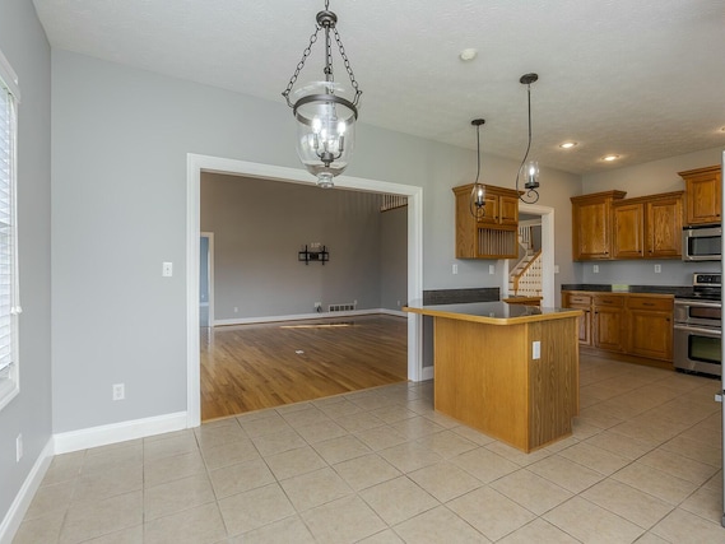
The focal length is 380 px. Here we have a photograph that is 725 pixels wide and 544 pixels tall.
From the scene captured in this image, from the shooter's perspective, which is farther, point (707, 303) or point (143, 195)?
point (707, 303)

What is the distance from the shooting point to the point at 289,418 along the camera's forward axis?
10.7 feet

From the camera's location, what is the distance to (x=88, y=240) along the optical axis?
281 cm

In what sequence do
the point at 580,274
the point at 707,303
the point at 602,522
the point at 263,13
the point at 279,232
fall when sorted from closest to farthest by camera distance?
the point at 602,522 → the point at 263,13 → the point at 707,303 → the point at 580,274 → the point at 279,232

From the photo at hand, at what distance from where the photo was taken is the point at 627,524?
184cm

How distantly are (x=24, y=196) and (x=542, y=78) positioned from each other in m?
3.59

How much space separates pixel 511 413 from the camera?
2.68 meters

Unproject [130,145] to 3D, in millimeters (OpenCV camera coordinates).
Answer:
(-1738, -948, 2949)

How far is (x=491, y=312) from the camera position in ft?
9.57

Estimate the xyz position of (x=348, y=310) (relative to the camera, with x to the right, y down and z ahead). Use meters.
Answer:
(-0.35, 0.99, 9.97)

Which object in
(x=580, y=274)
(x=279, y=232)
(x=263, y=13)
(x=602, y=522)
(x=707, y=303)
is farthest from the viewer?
(x=279, y=232)

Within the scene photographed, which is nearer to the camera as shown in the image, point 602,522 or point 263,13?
point 602,522

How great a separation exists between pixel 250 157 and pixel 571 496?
3.36 meters

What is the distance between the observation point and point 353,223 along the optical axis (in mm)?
10132

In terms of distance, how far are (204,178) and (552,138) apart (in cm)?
674

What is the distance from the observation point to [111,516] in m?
2.03

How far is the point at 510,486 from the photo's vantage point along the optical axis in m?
2.20

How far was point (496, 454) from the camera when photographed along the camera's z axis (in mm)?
2576

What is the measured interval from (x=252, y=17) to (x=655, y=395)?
185 inches

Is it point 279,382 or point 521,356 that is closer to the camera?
point 521,356

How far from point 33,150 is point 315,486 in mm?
2576

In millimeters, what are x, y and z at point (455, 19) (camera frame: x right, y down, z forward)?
(572, -1545, 2333)

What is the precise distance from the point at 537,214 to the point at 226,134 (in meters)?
4.52
